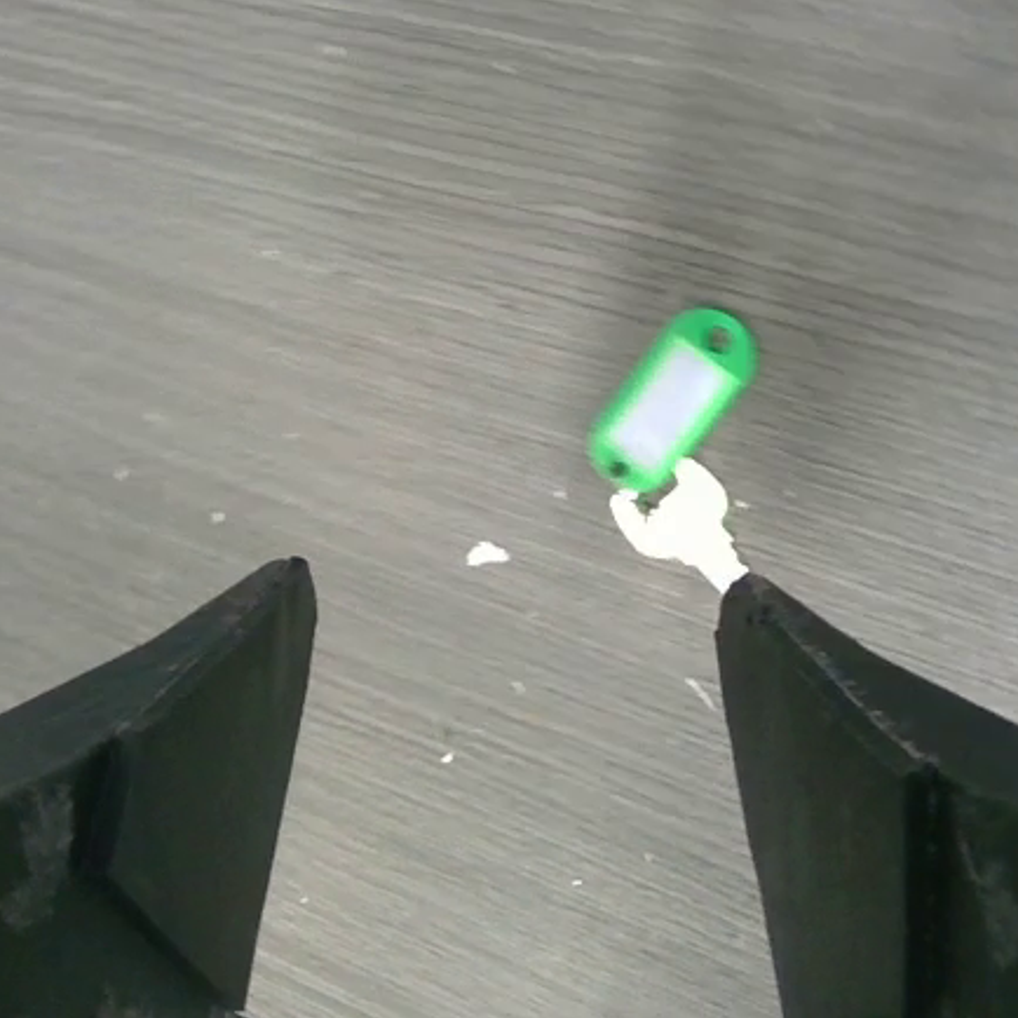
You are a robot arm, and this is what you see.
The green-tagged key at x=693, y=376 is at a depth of 23.5 centimeters.
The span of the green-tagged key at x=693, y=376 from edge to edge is 2.2 centimeters.
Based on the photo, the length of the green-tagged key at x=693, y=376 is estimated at 4.8 centimeters.
